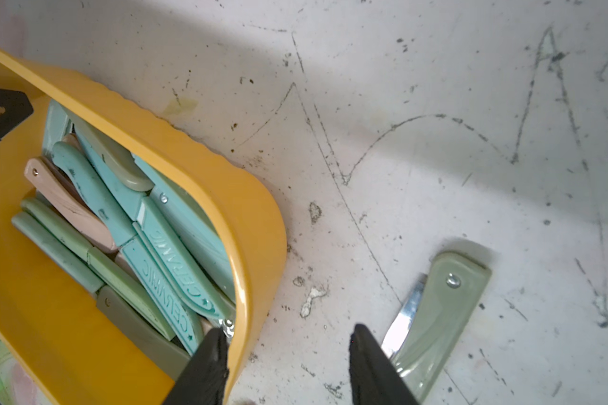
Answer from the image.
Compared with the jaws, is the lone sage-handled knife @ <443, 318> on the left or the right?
right
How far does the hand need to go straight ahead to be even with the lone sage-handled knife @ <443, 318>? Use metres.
around 0.036 m
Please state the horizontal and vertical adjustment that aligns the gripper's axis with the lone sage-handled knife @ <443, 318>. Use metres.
right: 0.070 m; down: 0.032 m
